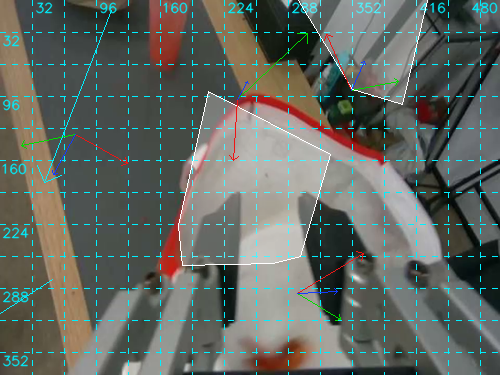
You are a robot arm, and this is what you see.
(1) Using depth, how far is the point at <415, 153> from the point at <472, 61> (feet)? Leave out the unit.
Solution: 3
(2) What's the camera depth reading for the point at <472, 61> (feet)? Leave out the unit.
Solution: 8
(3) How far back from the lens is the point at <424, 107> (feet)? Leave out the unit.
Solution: 8
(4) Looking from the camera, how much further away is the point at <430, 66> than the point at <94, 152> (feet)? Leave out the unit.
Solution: 5
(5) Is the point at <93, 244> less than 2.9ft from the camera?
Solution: Yes
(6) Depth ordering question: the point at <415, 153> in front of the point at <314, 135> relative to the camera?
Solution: No
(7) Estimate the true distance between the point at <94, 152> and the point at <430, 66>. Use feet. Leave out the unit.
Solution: 8
